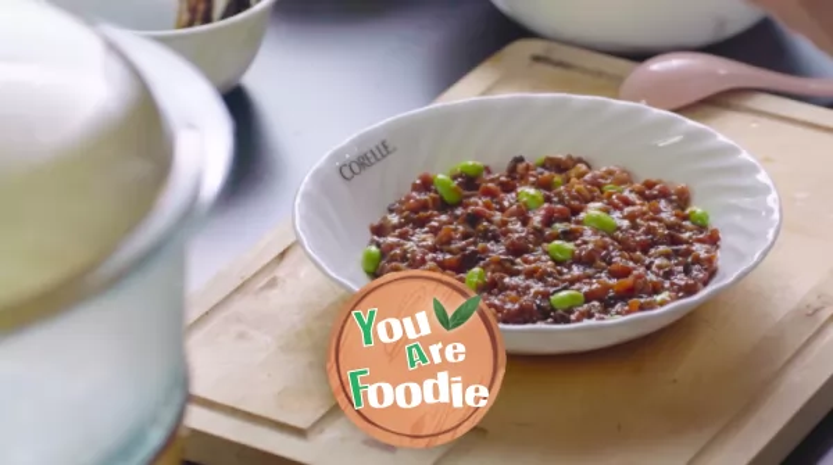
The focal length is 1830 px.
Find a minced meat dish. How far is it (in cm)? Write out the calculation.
Location: (551, 239)
Opposite edges: (371, 225), (715, 250)
Span in pixels = √((715 − 371)² + (250 − 225)²) = 345 px
Actual span ≈ 15.3 cm
Depth = focal length × actual span ÷ span in pixels = 1830 × 15.3 ÷ 345 = 81.2 cm
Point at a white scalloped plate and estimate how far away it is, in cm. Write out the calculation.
Location: (535, 136)
Opposite edges: (306, 178), (776, 199)
Span in pixels = √((776 − 306)² + (199 − 178)²) = 470 px
Actual span ≈ 22.2 cm
Depth = focal length × actual span ÷ span in pixels = 1830 × 22.2 ÷ 470 = 86.4 cm
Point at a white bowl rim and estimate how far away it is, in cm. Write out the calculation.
Location: (579, 325)
Opposite edges: (304, 179), (775, 242)
Span in pixels = √((775 − 304)² + (242 − 179)²) = 475 px
Actual span ≈ 19.5 cm
Depth = focal length × actual span ÷ span in pixels = 1830 × 19.5 ÷ 475 = 75.1 cm
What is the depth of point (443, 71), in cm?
102.0
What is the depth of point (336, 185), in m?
0.85
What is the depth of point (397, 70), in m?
1.02
